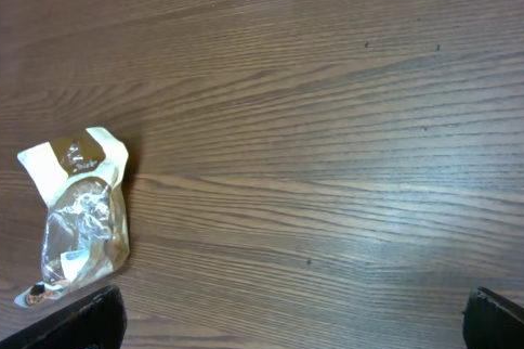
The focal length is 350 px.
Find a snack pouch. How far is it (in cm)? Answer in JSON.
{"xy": [73, 165], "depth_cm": 42.9}
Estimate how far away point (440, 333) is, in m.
0.291
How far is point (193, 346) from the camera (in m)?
0.377
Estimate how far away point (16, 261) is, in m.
0.503
